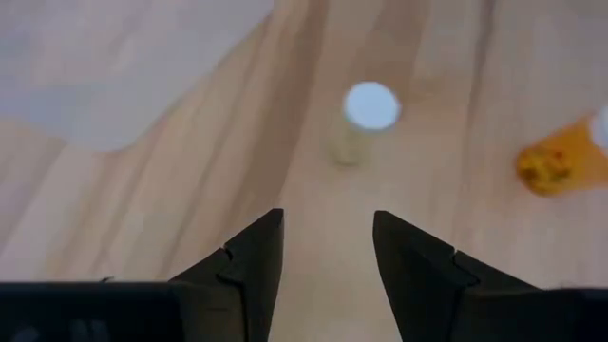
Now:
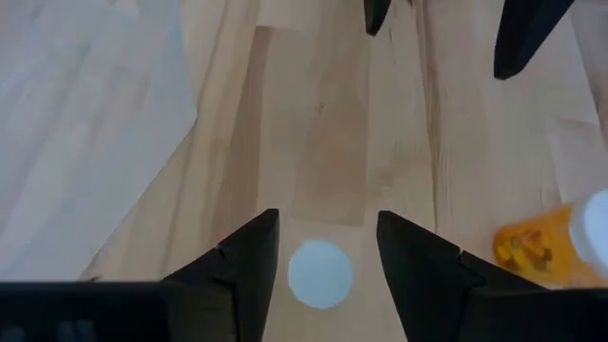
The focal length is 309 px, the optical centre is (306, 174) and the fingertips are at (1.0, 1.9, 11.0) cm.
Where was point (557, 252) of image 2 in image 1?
[576, 166]
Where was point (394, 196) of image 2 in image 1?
[433, 104]
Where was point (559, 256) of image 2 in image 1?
[578, 169]
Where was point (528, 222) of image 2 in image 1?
[550, 143]
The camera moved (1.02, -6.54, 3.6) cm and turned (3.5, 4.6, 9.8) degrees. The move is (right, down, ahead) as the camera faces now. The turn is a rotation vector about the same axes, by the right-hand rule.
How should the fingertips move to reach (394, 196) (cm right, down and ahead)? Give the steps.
Match in image 1: (433, 104)
Lens distortion: small
Without the rotation = (433, 104) rotated by (-3.5, -4.6, -9.8) degrees = (392, 108)
Disparity in y = 108 − 196 = -88 px
Pixels from centre = 108 − 174 = -66 px
Depth = (focal length × move down − pixels from centre × move ahead) ÷ disparity = (309 × (-6.54) − (-66) × 3.6) ÷ (-88) = (-2020.86 − (-237.6)) ÷ (-88) = -1783.26 ÷ (-88) = 20.3 cm
Right of the camera = (x − centre x) × depth ÷ focal length = (394 − 306) × 20.3 ÷ 309 = 5.8 cm
Down from the camera = (y − centre y) × depth ÷ focal length = (196 − 174) × 20.3 ÷ 309 = 1.4 cm
Offset = (right, down, depth) − fingertips = (5.8, 1.4, 20.3) − (1.0, 1.9, 11.0) = (4.8, -0.5, 9.3) cm
Between the fingers? no
